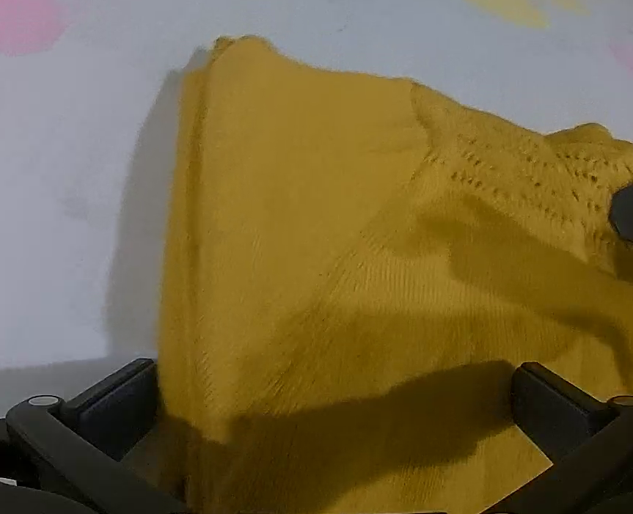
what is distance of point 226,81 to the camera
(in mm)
163

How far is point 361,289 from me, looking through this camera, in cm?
14.3

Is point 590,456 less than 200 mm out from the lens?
Yep

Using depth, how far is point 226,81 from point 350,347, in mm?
89

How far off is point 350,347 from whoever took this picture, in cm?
13.6

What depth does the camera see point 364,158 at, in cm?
16.2

